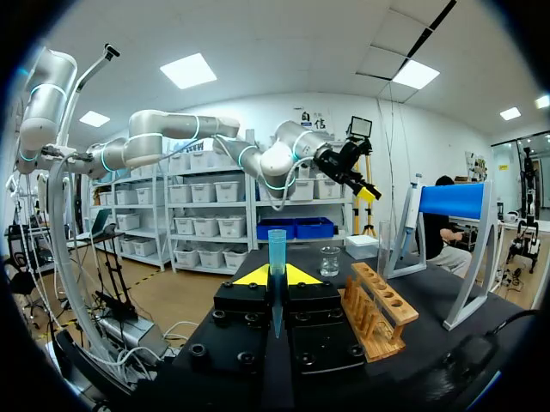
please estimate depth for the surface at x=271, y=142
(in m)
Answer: The depth of the surface at x=271, y=142 is 2.165 metres.
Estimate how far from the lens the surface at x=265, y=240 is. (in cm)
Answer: The surface at x=265, y=240 has a depth from the camera of 199.1 centimetres.
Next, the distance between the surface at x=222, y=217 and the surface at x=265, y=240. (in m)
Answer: The real-world distance between the surface at x=222, y=217 and the surface at x=265, y=240 is approximately 0.617 metres.
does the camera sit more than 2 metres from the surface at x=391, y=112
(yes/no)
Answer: Yes
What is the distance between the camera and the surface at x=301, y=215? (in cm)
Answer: Seen from the camera, the surface at x=301, y=215 lies at a depth of 251.3 centimetres.
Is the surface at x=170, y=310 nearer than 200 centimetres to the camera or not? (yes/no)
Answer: Yes
